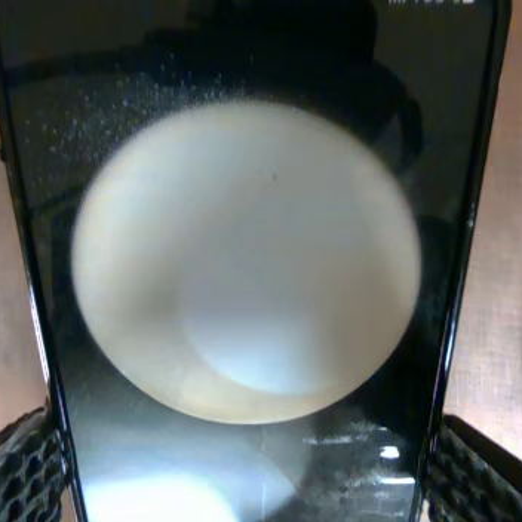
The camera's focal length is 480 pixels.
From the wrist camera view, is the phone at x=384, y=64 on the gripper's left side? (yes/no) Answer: no
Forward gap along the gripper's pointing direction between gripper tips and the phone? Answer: It's 0.005 m.
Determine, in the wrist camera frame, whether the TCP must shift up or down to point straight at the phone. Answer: Up from the camera's view.
